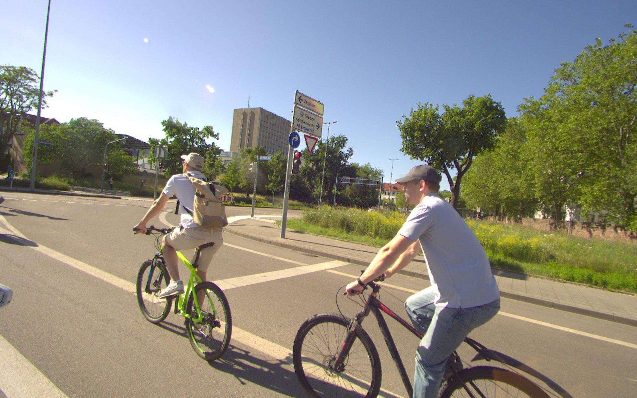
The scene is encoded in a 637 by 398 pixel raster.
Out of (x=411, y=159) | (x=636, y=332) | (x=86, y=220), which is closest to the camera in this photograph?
(x=636, y=332)

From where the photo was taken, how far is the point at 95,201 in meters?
18.9

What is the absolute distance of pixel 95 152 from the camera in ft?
125

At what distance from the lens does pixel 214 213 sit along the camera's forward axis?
2888 mm

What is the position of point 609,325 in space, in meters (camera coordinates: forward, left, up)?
(6.24, -5.51, -2.15)

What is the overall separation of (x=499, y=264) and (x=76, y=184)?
49.8m

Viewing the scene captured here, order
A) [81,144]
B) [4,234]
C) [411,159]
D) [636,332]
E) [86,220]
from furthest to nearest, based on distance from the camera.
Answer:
[81,144] > [411,159] > [86,220] > [4,234] > [636,332]

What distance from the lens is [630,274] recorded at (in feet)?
32.3

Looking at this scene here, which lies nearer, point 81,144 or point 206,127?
point 81,144

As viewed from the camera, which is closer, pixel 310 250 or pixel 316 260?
pixel 316 260

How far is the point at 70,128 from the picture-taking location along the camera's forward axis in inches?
1499

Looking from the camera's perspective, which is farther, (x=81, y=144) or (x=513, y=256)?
(x=81, y=144)

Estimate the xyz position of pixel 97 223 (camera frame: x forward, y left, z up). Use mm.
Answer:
(10994, 7473, -486)

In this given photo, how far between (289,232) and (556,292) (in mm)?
9378

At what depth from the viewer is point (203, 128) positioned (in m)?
54.6

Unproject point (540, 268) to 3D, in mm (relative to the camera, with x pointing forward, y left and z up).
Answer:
(10232, -6888, -1812)

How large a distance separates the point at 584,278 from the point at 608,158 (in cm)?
2732

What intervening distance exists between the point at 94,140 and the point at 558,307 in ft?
149

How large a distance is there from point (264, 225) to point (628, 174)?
103ft

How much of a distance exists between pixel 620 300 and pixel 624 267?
3.44 metres

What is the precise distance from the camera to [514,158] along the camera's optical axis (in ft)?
125

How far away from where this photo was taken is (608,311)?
6844 mm

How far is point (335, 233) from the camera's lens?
13927mm
